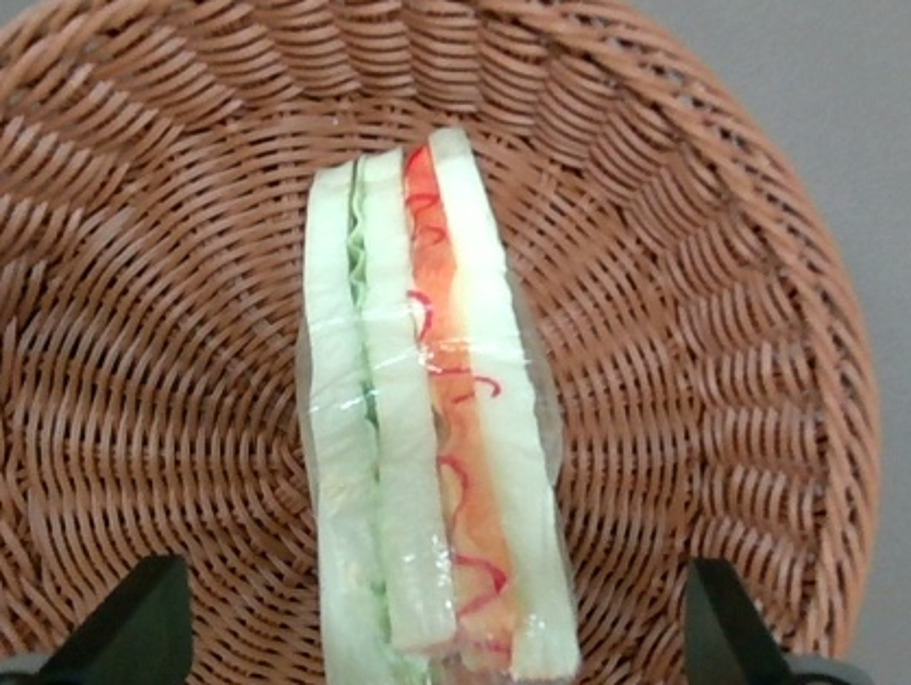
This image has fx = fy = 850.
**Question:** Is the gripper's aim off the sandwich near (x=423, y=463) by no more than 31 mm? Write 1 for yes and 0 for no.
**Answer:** 1

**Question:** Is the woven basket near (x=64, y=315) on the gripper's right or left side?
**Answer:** left

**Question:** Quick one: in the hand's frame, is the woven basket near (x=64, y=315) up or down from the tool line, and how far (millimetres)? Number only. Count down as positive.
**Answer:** -31

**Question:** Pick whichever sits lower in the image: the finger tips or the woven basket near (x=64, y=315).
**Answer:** the finger tips

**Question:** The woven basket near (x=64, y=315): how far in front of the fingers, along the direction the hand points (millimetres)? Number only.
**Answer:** 107

